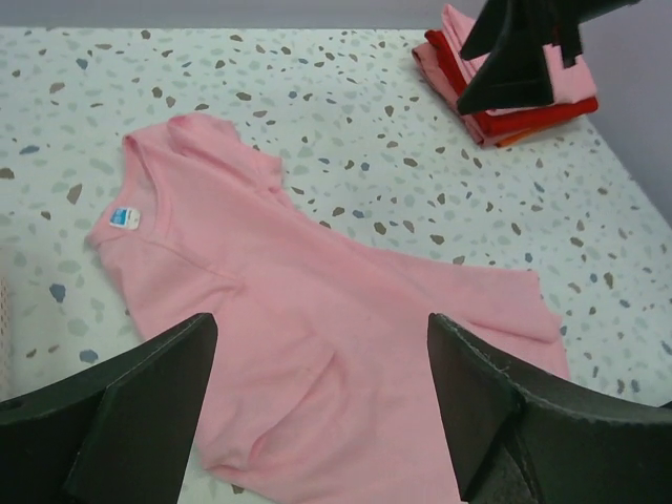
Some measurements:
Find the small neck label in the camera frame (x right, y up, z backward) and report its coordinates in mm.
(-236, 40, -439)

